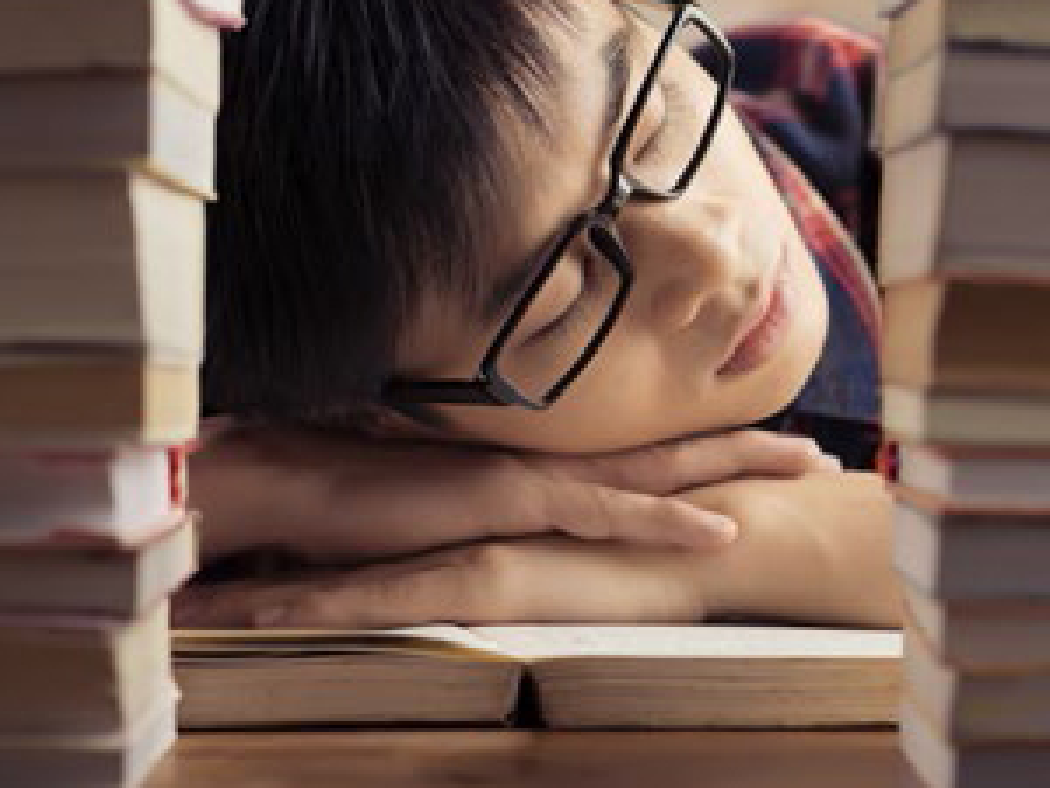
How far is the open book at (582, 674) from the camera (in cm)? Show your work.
Opposite edges: (179, 679), (902, 679)
True size ≈ 21.7 cm
Size in the image = 902 − 179 = 723 px
Focal length ≈ 2290 px
Distance from the camera = focal length × true size / size in the image = 2290 × 21.7 / 723 = 68.7 cm
